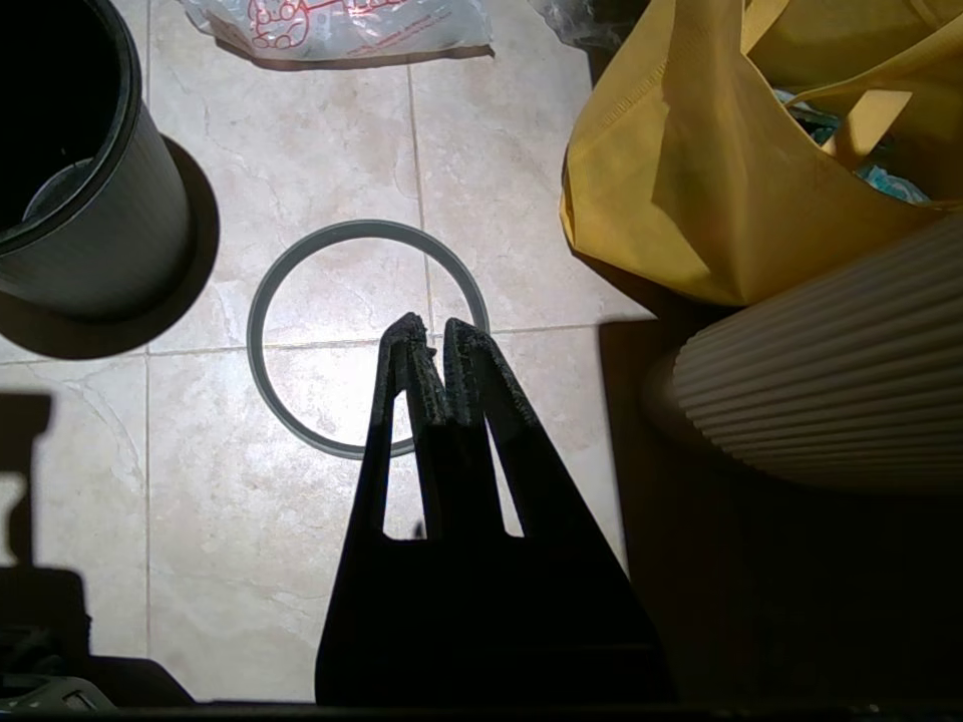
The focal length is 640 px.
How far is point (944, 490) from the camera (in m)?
0.417
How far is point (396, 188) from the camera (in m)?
0.721
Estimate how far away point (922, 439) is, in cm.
37.3
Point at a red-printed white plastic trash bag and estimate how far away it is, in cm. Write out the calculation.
Position in the image: (279, 28)
Endpoints: (201, 30), (490, 30)
Size in pixels = 490 - 201 = 289 px
Real size ≈ 33.3 cm
Depth = focal length * real size / size in pixels = 640 * 33.3 / 289 = 73.7 cm
